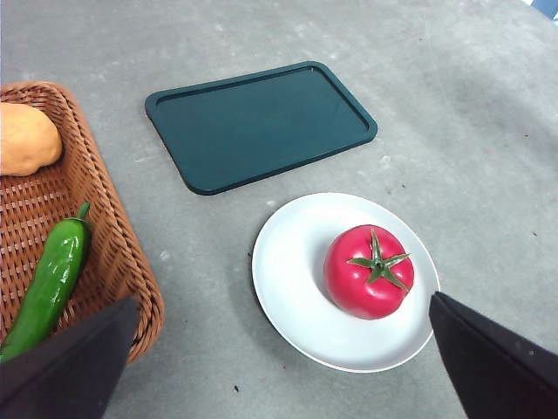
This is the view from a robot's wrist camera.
> With x increasing toward the image's left edge, which of the tomato at <369, 274> or the green pepper at <57, 270> has the larger x?
the green pepper
> If the two vertical halves of the frame changed places, would the green pepper at <57, 270> be found to the right of the centre line?
yes
